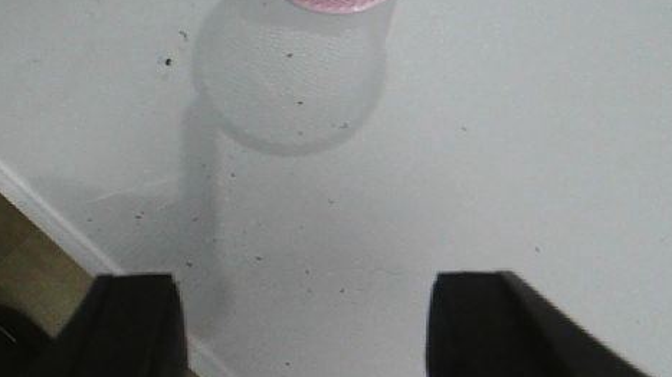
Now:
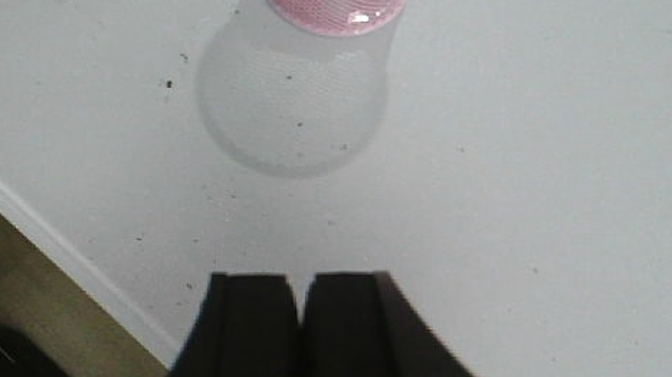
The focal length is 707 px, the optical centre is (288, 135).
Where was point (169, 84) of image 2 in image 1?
[168, 62]
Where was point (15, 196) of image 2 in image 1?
[13, 175]
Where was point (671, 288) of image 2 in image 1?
[671, 264]
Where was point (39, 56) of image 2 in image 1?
[36, 34]
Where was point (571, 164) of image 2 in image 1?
[572, 141]
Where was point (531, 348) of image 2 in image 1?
hidden
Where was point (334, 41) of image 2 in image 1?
[333, 17]
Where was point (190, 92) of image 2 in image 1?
[189, 70]
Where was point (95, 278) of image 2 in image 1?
[95, 257]
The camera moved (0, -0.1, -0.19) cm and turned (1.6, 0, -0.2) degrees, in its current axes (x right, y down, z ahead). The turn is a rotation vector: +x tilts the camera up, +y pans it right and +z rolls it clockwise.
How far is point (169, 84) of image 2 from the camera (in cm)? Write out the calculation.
Match in image 1: (168, 62)
Lens distortion: small
Without the rotation = (168, 62) rotated by (-1.6, 0, 0.2) degrees = (169, 81)
Parallax in y = 81 − 84 = -3 px, too small to triangulate
Estimated depth ≈ 33.9 cm
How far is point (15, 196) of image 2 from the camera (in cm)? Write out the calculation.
Match in image 1: (13, 175)
Lens distortion: small
Without the rotation = (13, 175) rotated by (-1.6, 0, 0.2) degrees = (12, 194)
Parallax in x = 12 − 15 = -3 px, too small to triangulate
Estimated depth ≈ 31.1 cm
